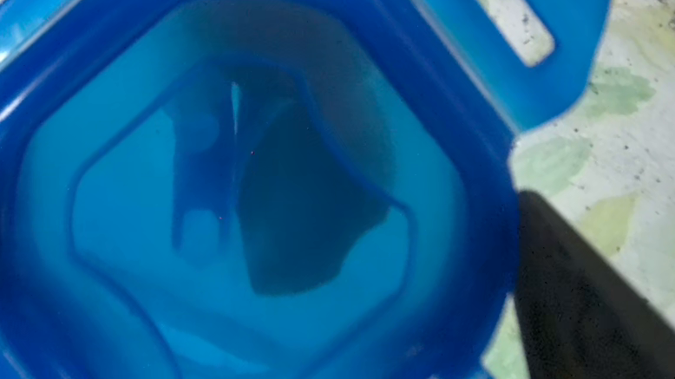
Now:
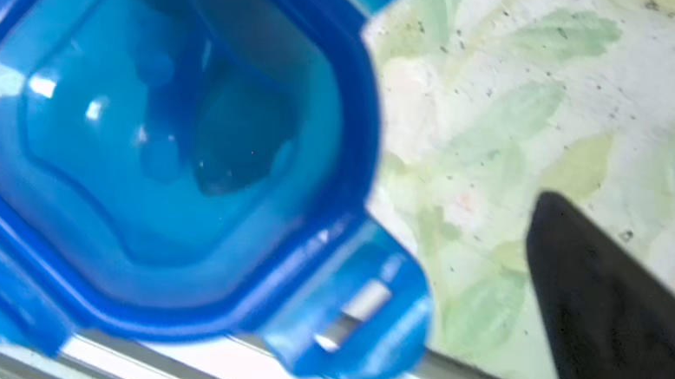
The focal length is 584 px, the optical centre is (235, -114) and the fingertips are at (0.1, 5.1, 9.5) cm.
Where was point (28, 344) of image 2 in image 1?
out of view
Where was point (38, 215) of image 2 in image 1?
[77, 326]
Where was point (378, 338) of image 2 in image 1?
out of view
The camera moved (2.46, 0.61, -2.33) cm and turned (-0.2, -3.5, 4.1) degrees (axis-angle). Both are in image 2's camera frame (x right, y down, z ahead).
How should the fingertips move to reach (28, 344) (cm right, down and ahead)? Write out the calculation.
In image 1: out of view, so can't triangulate
Depth by eye ≈ 12.8 cm
Right of the camera ≈ -4.6 cm
Down from the camera ≈ 9.4 cm
Offset = (right, down, depth) − fingertips = (-4.6, 9.4, 12.8) − (0.1, 5.1, 9.5) = (-4.7, 4.3, 3.3) cm
Is that point where the fingertips would close? no
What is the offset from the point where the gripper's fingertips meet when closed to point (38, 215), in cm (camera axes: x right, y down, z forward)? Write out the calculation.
In image 1: (77, 326)
Lens distortion: small
With the camera's turn undone = (77, 326) rotated by (0.2, 3.5, -4.1) degrees = (146, 326)
Shift in y = 326 − 215 = 111 px
Pixels from centre = 326 − (-114) = 440 px
Depth = (focal length × move down − pixels from centre × move ahead) / shift = (584 × 0.61 − 440 × (-2.33)) / 111 = (356.24 − (-1025.2)) / 111 = 1381.44 / 111 = 12.4 cm
Right of the camera ≈ -4.2 cm
Down from the camera ≈ 6.5 cm
Offset = (right, down, depth) − fingertips = (-4.2, 6.5, 12.4) − (0.1, 5.1, 9.5) = (-4.3, 1.4, 2.9) cm
Is that point where the fingertips would close? no
